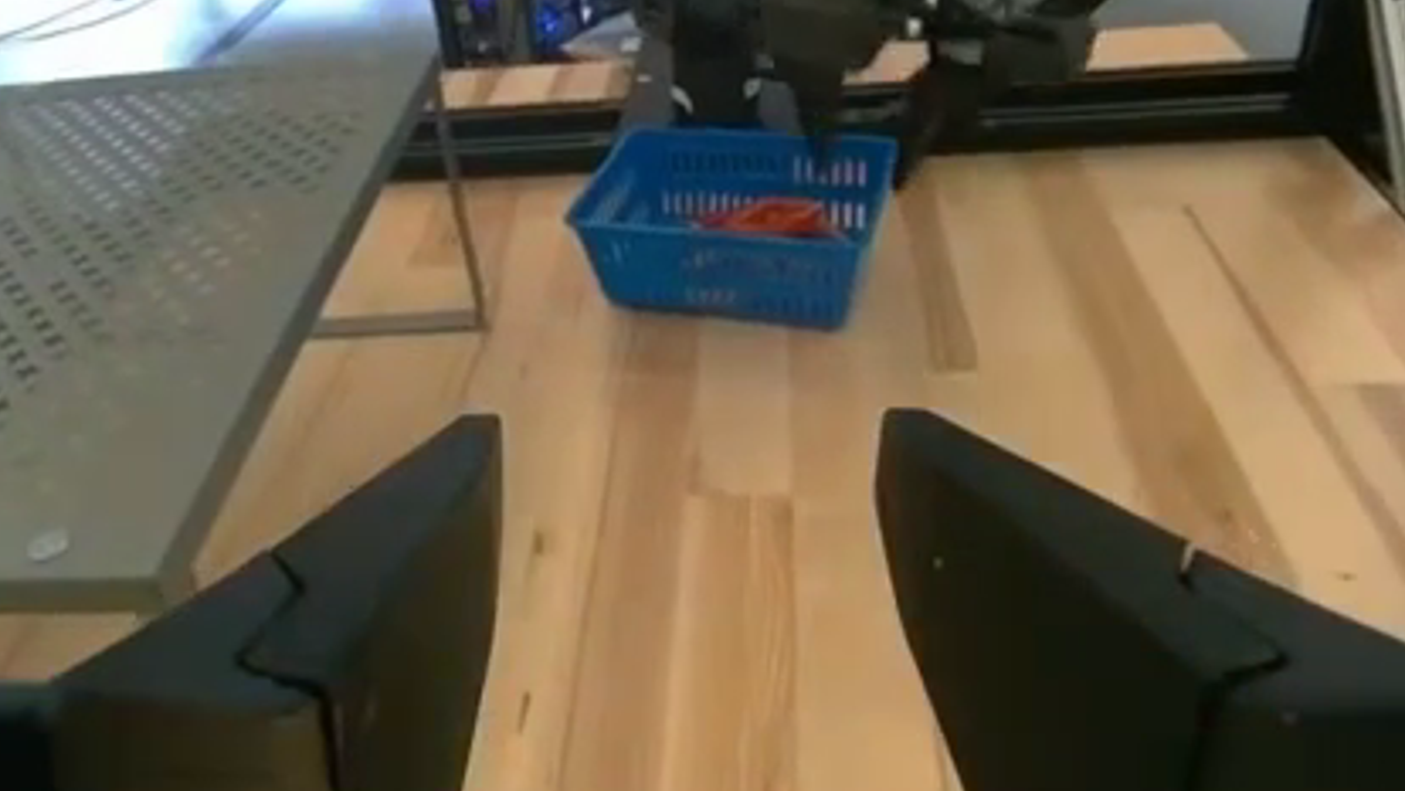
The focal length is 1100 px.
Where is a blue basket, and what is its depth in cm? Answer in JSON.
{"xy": [677, 174], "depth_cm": 64.1}
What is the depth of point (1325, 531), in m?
0.41
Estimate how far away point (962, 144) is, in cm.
68.7
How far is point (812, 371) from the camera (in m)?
0.52
